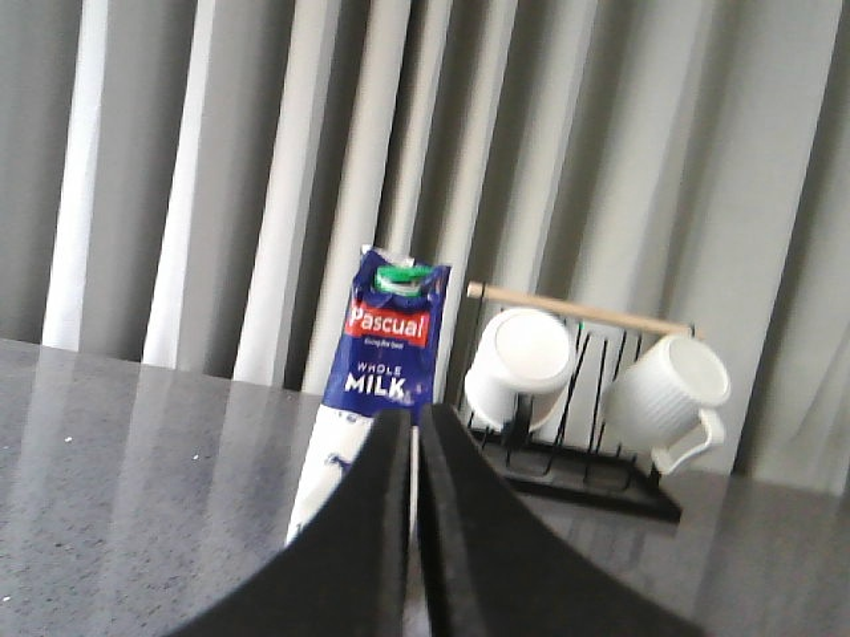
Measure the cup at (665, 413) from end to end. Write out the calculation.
True size ~ 11.9 cm
Edge pixels: (631, 448), (720, 360)
Apparent size = sqrt((720 - 631)**2 + (448 - 360)**2) = 125 px
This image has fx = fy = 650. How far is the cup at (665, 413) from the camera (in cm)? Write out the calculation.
Distance = focal length * true size / apparent size = 650 * 11.9 / 125 = 61.9 cm
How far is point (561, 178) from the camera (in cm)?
79.3
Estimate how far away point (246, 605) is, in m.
0.061
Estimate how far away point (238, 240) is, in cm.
79.5
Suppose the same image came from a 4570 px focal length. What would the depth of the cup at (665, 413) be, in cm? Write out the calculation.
Distance = focal length * true size / apparent size = 4570 * 11.9 / 125 = 435.1 cm
